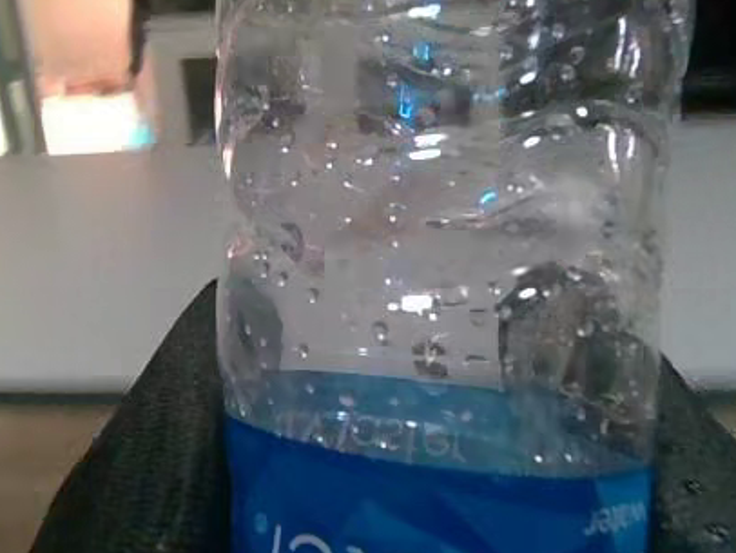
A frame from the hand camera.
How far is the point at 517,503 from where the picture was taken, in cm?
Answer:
The depth is 6.1 cm.
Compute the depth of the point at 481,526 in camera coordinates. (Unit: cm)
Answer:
Depth: 6.1 cm.
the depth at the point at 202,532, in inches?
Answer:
The camera is 2.5 in from the point at 202,532.
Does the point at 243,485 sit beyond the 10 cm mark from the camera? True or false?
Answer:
false
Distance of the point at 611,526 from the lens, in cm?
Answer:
Approximately 6.3 cm.
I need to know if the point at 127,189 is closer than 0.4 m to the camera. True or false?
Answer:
false
